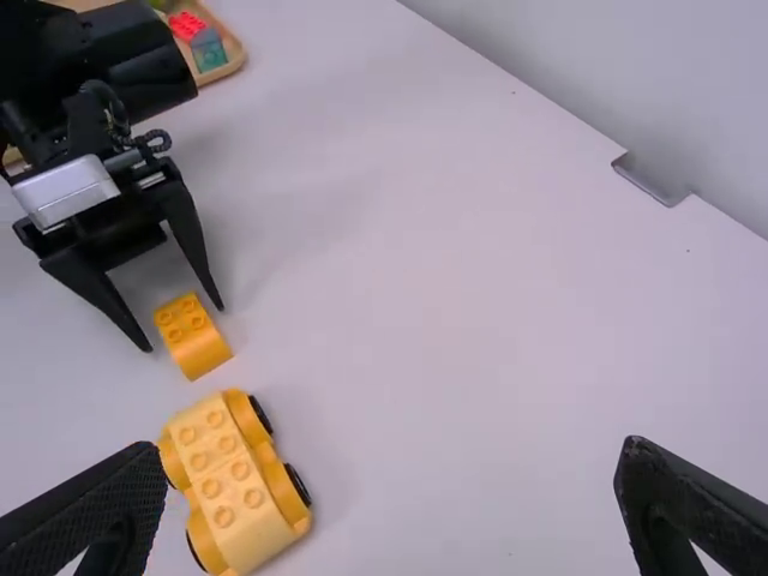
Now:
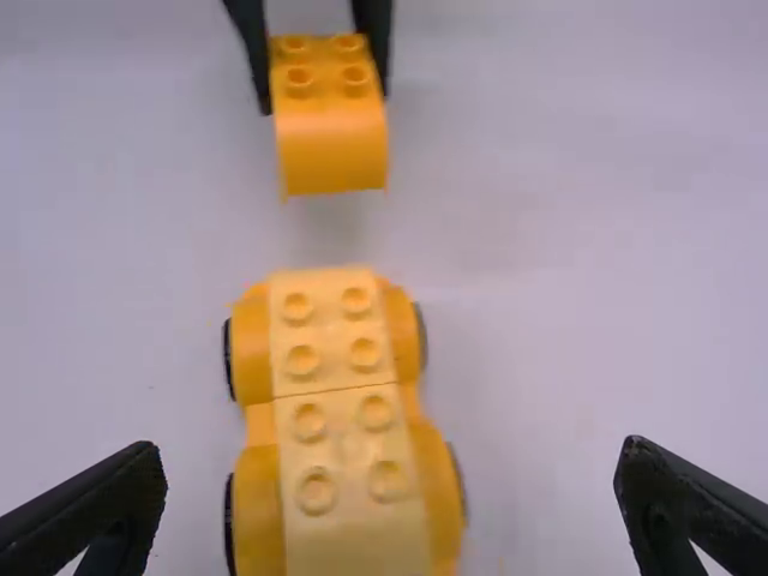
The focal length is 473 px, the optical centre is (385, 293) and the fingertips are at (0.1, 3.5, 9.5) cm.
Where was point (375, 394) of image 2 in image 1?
[236, 461]
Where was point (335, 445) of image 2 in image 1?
[224, 493]
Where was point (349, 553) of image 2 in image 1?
[247, 536]
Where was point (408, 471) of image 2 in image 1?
[262, 489]
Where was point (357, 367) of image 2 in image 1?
[224, 452]
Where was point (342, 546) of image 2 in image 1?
[242, 535]
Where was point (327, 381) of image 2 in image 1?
[212, 465]
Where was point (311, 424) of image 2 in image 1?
[211, 489]
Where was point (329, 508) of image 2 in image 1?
[231, 521]
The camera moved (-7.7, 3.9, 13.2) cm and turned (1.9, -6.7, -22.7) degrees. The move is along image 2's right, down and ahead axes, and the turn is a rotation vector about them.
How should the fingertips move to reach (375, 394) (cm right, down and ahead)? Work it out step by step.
In image 1: (236, 461)
Lens distortion: small
Corrected for the turn = (236, 461) rotated by (-1.9, 6.7, 22.7) degrees = (238, 414)
Disparity in x = 238 - 375 = -137 px
Pixels from centre = 238 - 385 = -147 px
Depth = (focal length * move right - pixels from centre * move ahead) / disparity = (473 * (-7.7) - (-147) * 13.2) / (-137) = (-3642.1 - (-1940.4)) / (-137) = -1701.7 / (-137) = 12.4 cm
Right of the camera = (x - centre x) * depth / focal length = (375 - 385) * 12.4 / 473 = -0.3 cm
Down from the camera = (y - centre y) * depth / focal length = (394 - 293) * 12.4 / 473 = 2.6 cm
From the fingertips = (right, down, depth) - fingertips = (-0.3, 2.6, 12.4) - (0.1, 3.5, 9.5) = (-0.4, -0.9, 2.9) cm
If I closed now, would that point be between the fingertips? no
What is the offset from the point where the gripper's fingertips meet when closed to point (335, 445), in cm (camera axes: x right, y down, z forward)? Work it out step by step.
In image 1: (224, 493)
Lens distortion: small
Corrected for the turn = (224, 493) rotated by (-1.9, 6.7, 22.7) degrees = (216, 438)
Disparity in x = 216 - 335 = -119 px
Pixels from centre = 216 - 385 = -169 px
Depth = (focal length * move right - pixels from centre * move ahead) / disparity = (473 * (-7.7) - (-169) * 13.2) / (-119) = (-3642.1 - (-2230.8)) / (-119) = -1411.3 / (-119) = 11.9 cm
Right of the camera = (x - centre x) * depth / focal length = (335 - 385) * 11.9 / 473 = -1.3 cm
Down from the camera = (y - centre y) * depth / focal length = (445 - 293) * 11.9 / 473 = 3.8 cm
From the fingertips = (right, down, depth) - fingertips = (-1.3, 3.8, 11.9) - (0.1, 3.5, 9.5) = (-1.4, 0.3, 2.4) cm
If I closed now, would that point be between the fingertips? no
